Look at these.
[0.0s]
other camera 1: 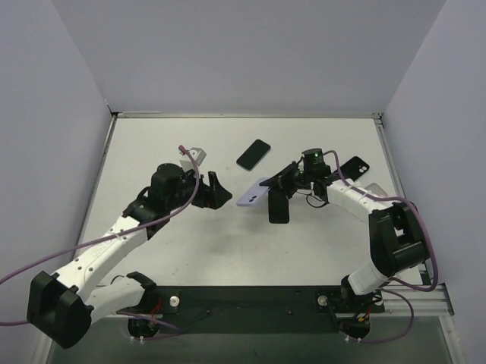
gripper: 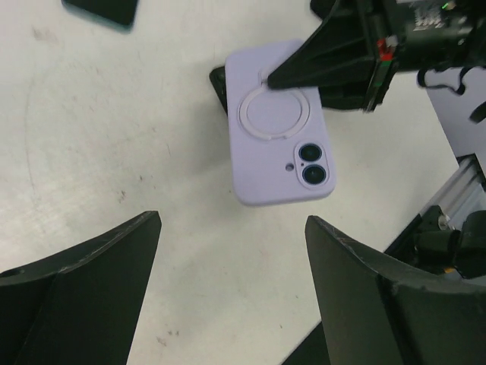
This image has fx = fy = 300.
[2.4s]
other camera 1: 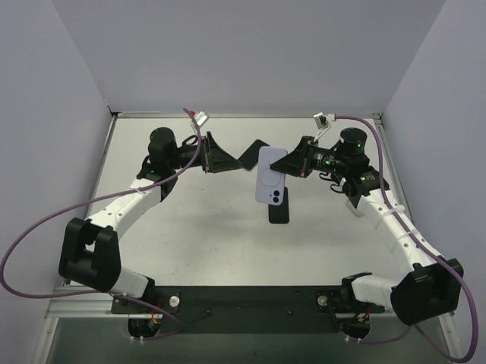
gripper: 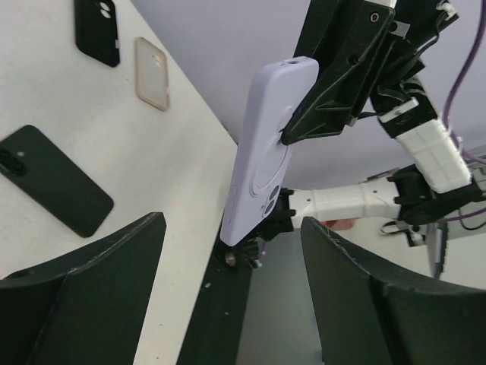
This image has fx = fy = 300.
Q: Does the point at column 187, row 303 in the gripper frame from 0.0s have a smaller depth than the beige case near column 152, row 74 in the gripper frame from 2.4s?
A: Yep.
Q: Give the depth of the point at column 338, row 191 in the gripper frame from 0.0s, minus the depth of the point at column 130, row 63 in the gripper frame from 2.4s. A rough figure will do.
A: -114mm.
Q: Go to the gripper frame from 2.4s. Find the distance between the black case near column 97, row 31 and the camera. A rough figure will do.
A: Approximately 508mm.
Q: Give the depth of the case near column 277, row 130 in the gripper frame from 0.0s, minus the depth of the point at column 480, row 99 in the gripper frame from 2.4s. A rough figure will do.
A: -458mm.
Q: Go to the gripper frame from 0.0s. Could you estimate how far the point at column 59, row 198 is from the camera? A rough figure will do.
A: Approximately 274mm.
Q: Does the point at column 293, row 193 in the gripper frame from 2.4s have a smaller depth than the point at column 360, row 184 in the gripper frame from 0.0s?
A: Nope.
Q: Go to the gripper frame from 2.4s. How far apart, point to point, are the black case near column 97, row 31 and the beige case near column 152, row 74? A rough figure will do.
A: Approximately 122mm.
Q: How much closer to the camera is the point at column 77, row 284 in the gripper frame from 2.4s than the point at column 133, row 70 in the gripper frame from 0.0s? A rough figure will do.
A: 254mm.
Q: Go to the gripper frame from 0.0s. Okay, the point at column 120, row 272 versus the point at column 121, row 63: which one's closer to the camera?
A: The point at column 120, row 272.
